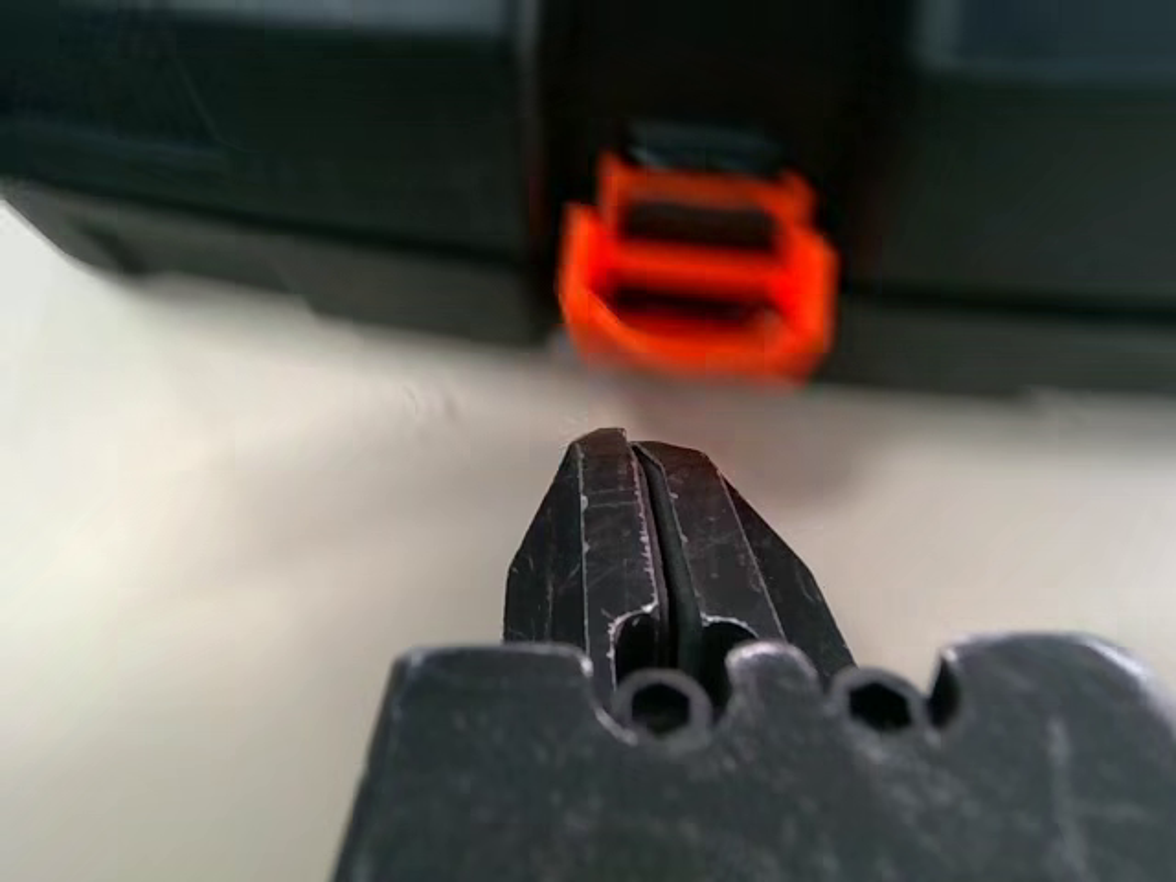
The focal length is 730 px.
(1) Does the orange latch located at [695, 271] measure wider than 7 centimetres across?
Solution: no
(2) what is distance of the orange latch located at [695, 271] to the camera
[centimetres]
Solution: 8.7 centimetres.
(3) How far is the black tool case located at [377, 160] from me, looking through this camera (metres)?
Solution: Depth: 0.084 metres.
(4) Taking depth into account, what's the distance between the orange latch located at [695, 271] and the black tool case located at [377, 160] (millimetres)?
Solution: I'd say 39 millimetres.
